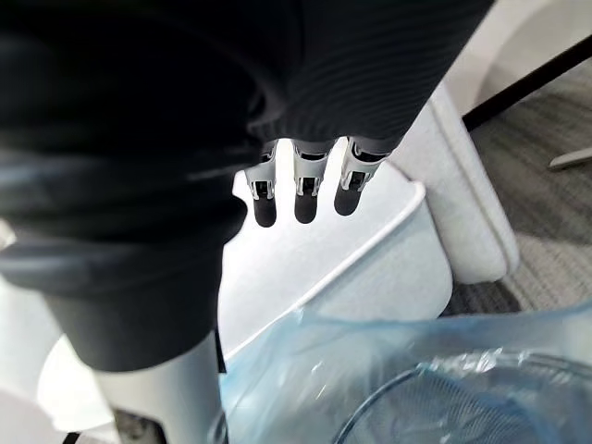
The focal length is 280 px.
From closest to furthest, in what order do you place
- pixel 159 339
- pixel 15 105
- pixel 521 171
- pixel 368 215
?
1. pixel 15 105
2. pixel 159 339
3. pixel 368 215
4. pixel 521 171

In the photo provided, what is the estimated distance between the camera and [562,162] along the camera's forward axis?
483mm

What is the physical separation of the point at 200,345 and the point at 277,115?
0.191 feet

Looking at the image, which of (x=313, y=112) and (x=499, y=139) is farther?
(x=499, y=139)

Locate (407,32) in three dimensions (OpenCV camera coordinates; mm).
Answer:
(22, -37, 52)

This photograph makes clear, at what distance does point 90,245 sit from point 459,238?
0.329 metres

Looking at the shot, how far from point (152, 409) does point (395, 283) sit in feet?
0.875

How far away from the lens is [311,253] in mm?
254

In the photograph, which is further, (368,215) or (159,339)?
(368,215)

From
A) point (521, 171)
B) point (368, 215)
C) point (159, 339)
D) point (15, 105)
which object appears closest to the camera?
point (15, 105)

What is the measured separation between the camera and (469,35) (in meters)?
0.060

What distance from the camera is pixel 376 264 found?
0.897 feet

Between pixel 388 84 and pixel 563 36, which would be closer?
pixel 388 84

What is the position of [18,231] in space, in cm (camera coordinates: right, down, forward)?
(-4.7, 0.0, 4.8)

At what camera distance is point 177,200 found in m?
0.053

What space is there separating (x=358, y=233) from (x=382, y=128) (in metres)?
0.183

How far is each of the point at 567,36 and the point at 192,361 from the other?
3.096 ft

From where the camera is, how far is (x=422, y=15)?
4.9cm

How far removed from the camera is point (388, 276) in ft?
0.930

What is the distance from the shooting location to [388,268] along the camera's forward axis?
280mm

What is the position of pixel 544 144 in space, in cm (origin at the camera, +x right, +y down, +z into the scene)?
(51.0, -17.5, 54.7)

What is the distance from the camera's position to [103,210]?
4.7cm

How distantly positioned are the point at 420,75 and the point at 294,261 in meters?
0.200
